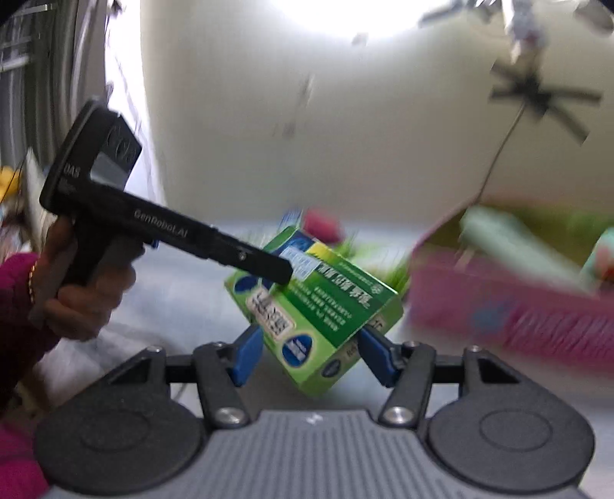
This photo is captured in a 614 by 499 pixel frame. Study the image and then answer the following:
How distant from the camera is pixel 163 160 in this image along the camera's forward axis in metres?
0.803

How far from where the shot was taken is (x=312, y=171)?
58.1 centimetres

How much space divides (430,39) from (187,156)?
700 mm

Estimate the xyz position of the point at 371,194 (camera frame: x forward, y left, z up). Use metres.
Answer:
(0.543, -0.115, 0.138)

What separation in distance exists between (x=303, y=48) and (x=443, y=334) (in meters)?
0.581

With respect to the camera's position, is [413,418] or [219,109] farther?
[219,109]

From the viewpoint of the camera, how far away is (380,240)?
0.429 meters

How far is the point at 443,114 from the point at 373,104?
0.130 metres

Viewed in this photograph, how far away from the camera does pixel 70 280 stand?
143mm

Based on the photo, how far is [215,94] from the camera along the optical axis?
61.0cm

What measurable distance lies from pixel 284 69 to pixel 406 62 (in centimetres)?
26.0

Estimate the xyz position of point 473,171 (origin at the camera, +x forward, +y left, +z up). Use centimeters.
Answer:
(42.9, -28.5, 16.6)

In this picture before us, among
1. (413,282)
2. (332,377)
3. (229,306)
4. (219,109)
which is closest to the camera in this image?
(332,377)

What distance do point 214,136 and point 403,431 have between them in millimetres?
771

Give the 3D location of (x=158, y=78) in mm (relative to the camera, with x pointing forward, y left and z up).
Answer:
(678, 502, 606)

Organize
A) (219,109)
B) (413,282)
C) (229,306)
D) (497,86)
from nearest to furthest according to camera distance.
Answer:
(413,282)
(229,306)
(497,86)
(219,109)

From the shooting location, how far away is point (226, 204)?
736mm

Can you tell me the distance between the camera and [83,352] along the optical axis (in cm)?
23.3

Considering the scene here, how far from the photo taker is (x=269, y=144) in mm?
602

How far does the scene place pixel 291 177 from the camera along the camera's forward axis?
2.005 ft

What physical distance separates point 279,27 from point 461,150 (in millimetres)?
465

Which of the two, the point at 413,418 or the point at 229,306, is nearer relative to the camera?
the point at 413,418
